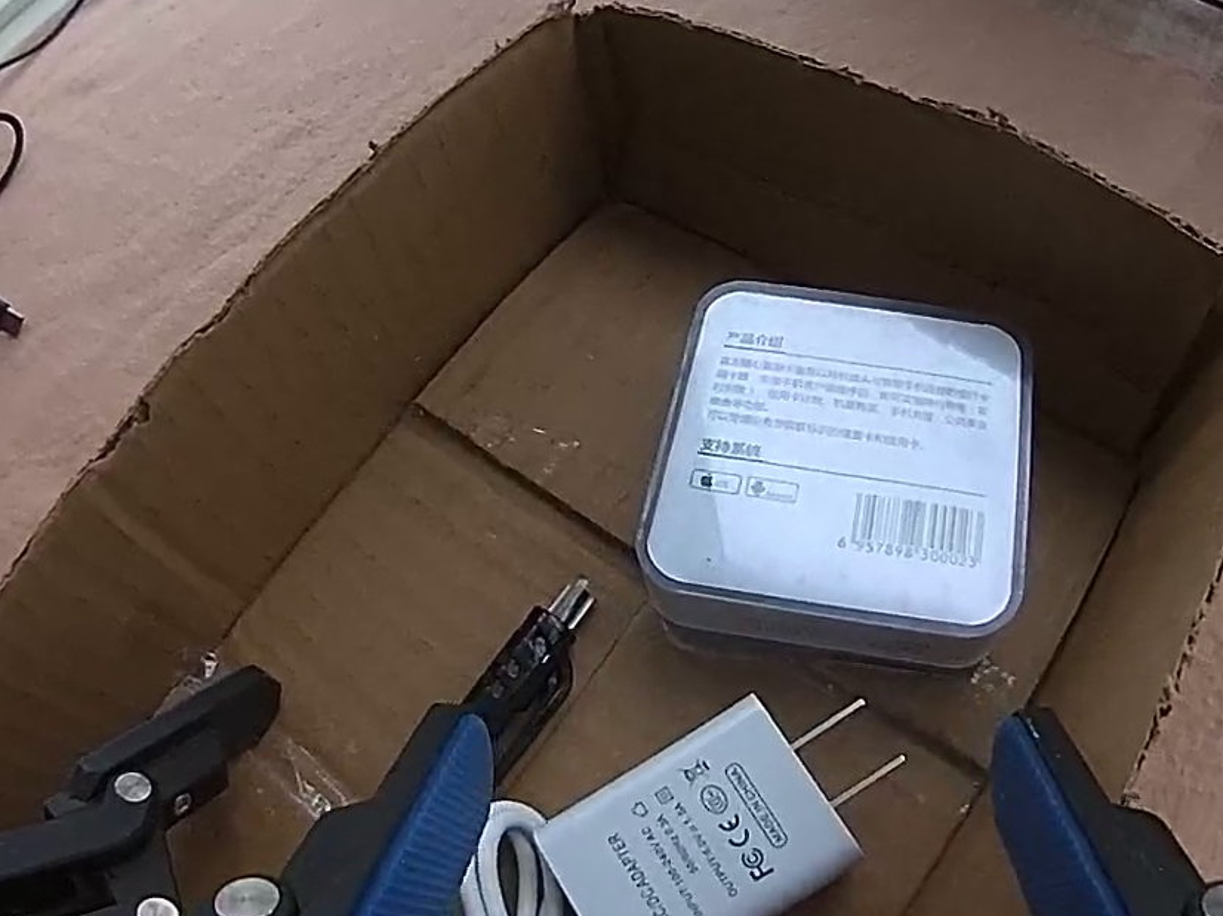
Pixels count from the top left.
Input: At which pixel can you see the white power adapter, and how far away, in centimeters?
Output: column 696, row 848, 14.2cm
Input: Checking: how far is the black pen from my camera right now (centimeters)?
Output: 17.2
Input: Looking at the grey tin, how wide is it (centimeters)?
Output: 7.0
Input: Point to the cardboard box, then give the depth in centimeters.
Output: column 1128, row 610, 14.6cm
